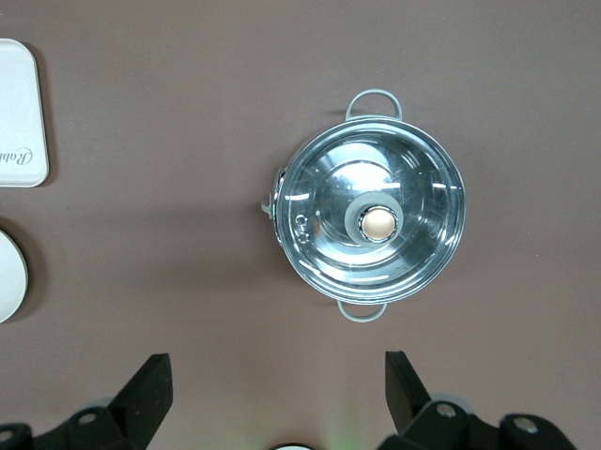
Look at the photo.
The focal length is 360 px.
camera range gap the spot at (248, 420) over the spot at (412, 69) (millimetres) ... 129
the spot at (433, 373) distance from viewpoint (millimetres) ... 653
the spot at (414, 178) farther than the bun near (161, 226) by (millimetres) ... can't see any bun
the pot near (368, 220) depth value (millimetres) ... 411
